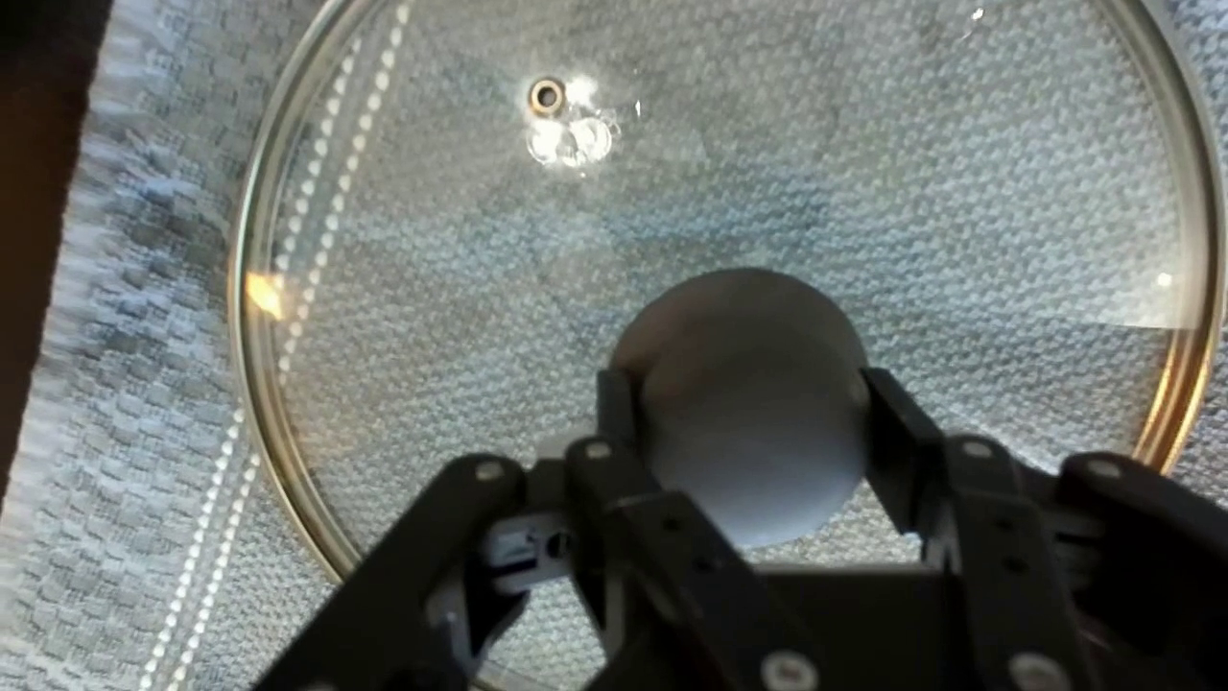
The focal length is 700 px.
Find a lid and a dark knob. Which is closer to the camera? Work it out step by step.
Lid: at (729, 202), depth ~ 18.5 cm
Dark knob: at (757, 317), depth ~ 15.3 cm
Comparison: 15.3 < 18.5
Answer: dark knob
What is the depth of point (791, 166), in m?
0.182
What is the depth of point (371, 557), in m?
0.097
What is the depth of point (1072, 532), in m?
0.115
